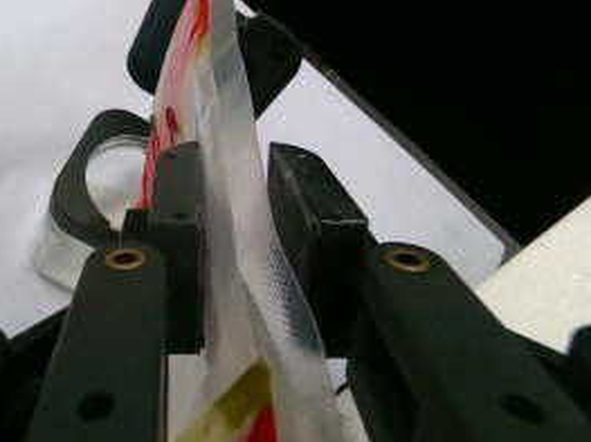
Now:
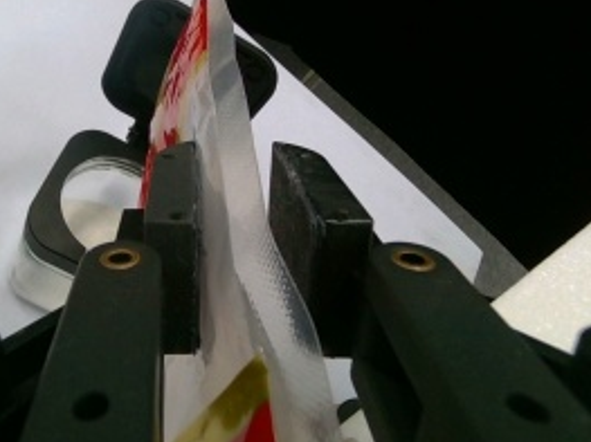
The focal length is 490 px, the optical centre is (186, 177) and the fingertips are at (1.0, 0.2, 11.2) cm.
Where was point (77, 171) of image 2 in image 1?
[101, 149]
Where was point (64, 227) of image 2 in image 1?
[88, 201]
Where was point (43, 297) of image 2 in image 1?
[66, 274]
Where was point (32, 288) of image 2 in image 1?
[55, 265]
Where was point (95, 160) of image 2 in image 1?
[119, 138]
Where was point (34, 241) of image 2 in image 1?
[60, 214]
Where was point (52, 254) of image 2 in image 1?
[77, 227]
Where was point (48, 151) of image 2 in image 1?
[72, 130]
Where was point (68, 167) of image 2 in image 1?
[93, 144]
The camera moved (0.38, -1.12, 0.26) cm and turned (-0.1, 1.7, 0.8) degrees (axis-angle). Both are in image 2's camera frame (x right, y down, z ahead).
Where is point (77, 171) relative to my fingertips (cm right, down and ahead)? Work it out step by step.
Same point in image 1: (101, 149)
Lens distortion: small
Without the rotation = (101, 149) rotated by (0.1, -1.7, -0.8) degrees = (86, 149)
Disparity in y = 149 − 171 = -22 px
Pixels from centre = 149 − 177 = -28 px
Depth = (focal length × move down − pixels from centre × move ahead) / disparity = (490 × (-1.12) − (-28) × 0.26) / (-22) = (-548.8 − (-7.28)) / (-22) = -541.52 / (-22) = 24.6 cm
Right of the camera = (x − centre x) × depth / focal length = (77 − 186) × 24.6 / 490 = -5.5 cm
Down from the camera = (y − centre y) × depth / focal length = (171 − 177) × 24.6 / 490 = -0.3 cm
Offset = (right, down, depth) − fingertips = (-5.5, -0.3, 24.6) − (1.0, 0.2, 11.2) = (-6.5, -0.5, 13.4) cm
Would closing now pinch that exact spot? no
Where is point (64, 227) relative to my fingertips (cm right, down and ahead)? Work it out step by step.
Same point in image 1: (88, 201)
Lens distortion: small
Without the rotation = (88, 201) rotated by (0.1, -1.7, -0.8) degrees = (73, 202)
Disparity in y = 202 − 227 = -25 px
Pixels from centre = 202 − 177 = 25 px
Depth = (focal length × move down − pixels from centre × move ahead) / disparity = (490 × (-1.12) − 25 × 0.26) / (-25) = (-548.8 − 6.5) / (-25) = -555.3 / (-25) = 22.2 cm
Right of the camera = (x − centre x) × depth / focal length = (64 − 186) × 22.2 / 490 = -5.5 cm
Down from the camera = (y − centre y) × depth / focal length = (227 − 177) × 22.2 / 490 = 2.3 cm
Offset = (right, down, depth) − fingertips = (-5.5, 2.3, 22.2) − (1.0, 0.2, 11.2) = (-6.5, 2.1, 11.0) cm
Would closing now pinch that exact spot? no
